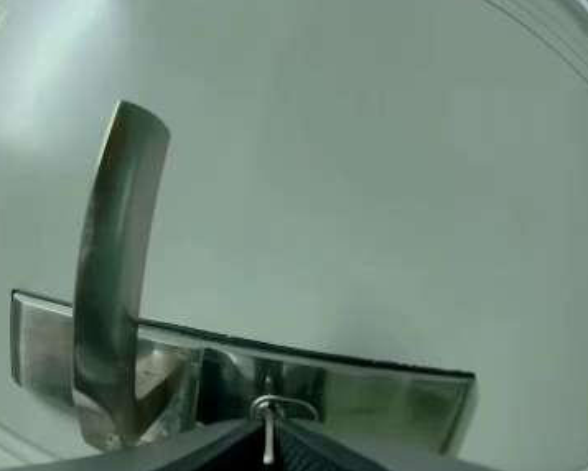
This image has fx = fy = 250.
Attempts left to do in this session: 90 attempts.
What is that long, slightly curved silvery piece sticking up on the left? It is a lever handle.
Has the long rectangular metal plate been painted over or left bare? It has been left as bare, shiny metal.
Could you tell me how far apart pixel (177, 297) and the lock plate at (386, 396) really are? 13.4 centimeters
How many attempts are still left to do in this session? 90 attempts
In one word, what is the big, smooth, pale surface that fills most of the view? Door
